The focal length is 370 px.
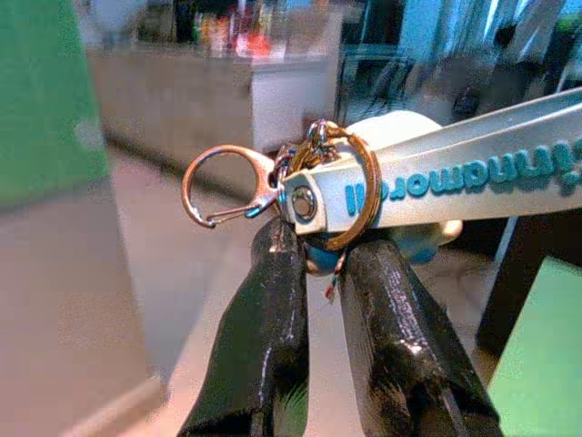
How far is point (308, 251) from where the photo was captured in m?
0.09

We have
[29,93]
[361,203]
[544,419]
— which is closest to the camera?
[361,203]

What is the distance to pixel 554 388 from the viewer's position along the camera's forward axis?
0.34 metres

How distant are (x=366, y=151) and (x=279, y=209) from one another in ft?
0.09

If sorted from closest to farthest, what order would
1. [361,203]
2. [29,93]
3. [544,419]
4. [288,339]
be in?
[288,339], [361,203], [544,419], [29,93]

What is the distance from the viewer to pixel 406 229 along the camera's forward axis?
89 mm

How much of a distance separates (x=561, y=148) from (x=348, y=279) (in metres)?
0.05

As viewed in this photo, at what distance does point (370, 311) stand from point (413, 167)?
33 mm

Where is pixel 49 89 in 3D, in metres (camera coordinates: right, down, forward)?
(-0.368, -0.192, 0.553)

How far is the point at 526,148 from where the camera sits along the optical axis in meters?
0.07

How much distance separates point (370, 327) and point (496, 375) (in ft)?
1.21

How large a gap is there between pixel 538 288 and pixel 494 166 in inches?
20.00

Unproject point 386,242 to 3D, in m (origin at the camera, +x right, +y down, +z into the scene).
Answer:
(0.022, 0.006, 0.084)

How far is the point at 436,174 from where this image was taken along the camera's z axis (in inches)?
2.99

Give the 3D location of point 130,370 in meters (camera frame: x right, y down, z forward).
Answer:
(-0.372, 0.355, 0.843)

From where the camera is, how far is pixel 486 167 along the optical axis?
0.229 feet

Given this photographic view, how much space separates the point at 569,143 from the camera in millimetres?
63

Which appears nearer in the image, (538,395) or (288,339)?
(288,339)

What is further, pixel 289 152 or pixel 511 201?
pixel 289 152

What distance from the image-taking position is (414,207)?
3.18 inches

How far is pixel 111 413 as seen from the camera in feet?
2.71

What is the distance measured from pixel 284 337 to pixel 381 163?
46 millimetres

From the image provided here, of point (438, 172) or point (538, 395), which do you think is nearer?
point (438, 172)
